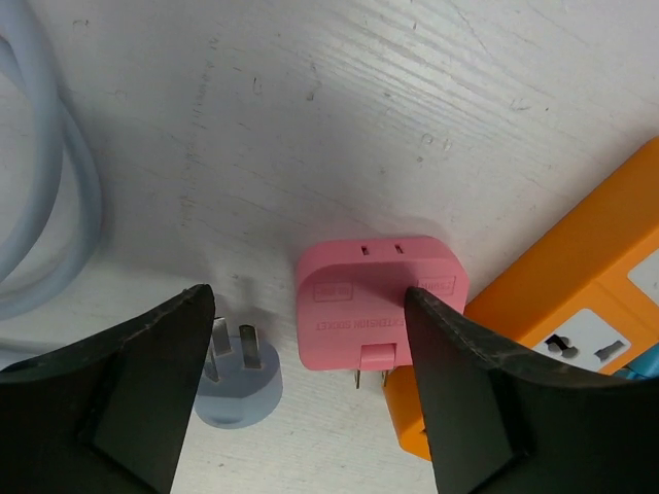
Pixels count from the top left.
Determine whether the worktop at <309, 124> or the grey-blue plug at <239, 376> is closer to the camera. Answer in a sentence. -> The worktop is closer.
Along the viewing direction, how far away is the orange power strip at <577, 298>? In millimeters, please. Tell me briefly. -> Approximately 139 mm.
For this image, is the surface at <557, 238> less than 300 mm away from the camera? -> yes
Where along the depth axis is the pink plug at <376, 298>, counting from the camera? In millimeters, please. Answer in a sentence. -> The pink plug at <376, 298> sits about 150 mm away.
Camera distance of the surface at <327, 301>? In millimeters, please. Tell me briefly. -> Roughly 149 mm.
